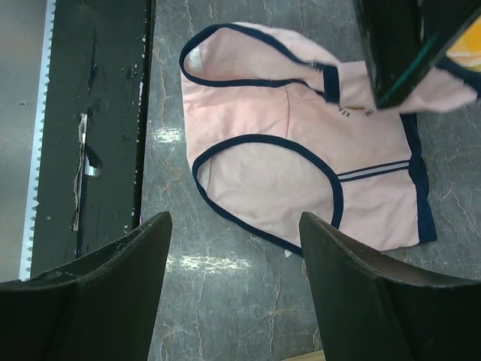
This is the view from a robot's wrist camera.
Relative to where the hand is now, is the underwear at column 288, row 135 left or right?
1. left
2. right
2
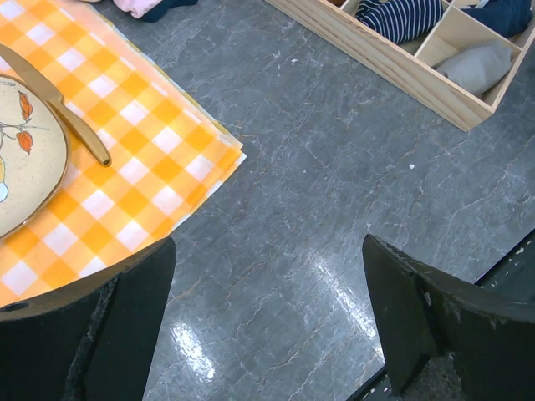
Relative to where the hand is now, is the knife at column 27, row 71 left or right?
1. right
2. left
2
